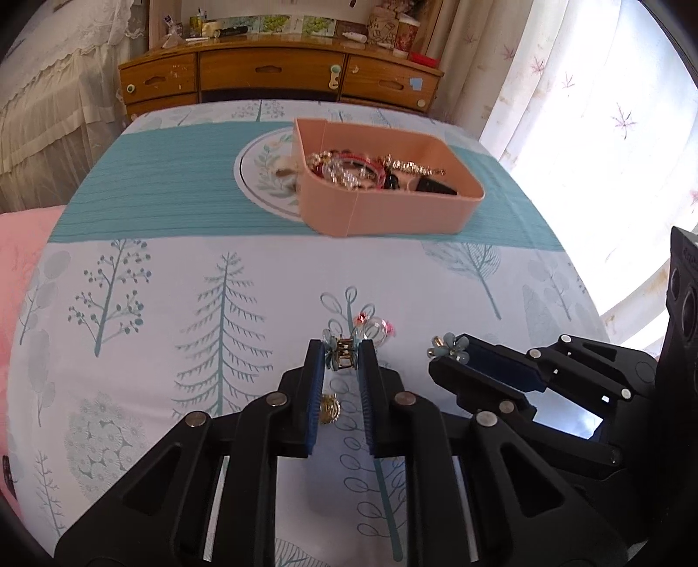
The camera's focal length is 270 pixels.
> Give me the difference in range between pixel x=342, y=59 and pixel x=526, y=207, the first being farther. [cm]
~33.2 centimetres
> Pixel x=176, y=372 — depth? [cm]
~13.2 centimetres
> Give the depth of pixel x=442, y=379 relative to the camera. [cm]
~12.4 centimetres
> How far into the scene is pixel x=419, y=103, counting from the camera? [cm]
~80.6 centimetres
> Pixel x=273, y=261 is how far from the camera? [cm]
~19.3 centimetres
